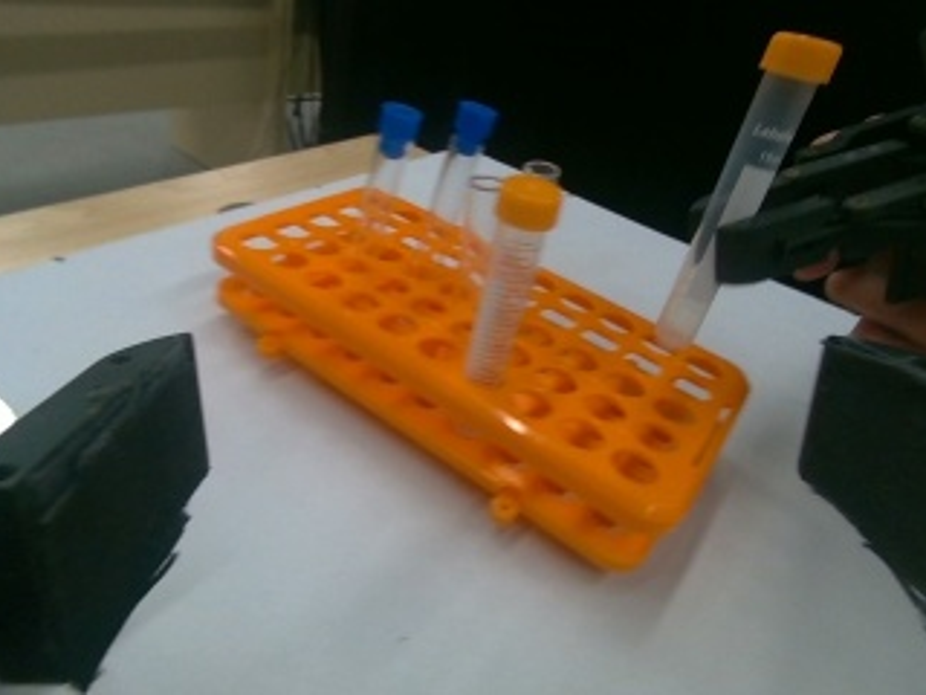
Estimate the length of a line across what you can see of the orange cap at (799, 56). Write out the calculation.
Physical span ≈ 2.0 cm
Opposite edges: (768, 47), (835, 67)
Apparent span = sqrt((835 - 768)^2 + (67 - 47)^2) = 70 px
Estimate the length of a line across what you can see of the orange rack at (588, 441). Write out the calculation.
Physical span ≈ 23.9 cm
Opposite edges: (214, 241), (701, 484)
Apparent span = sqrt((701 - 214)^2 + (484 - 241)^2) = 544 px
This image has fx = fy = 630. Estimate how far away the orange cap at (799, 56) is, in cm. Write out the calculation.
Distance from the camera = focal length * physical span / apparent span = 630 * 2.0 / 70 = 18.0 cm
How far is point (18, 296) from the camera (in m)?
0.319
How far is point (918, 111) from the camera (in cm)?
25.1
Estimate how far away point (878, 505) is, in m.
0.081
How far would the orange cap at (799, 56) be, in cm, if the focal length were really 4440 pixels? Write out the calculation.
Distance from the camera = focal length * physical span / apparent span = 4440 * 2.0 / 70 = 126.9 cm
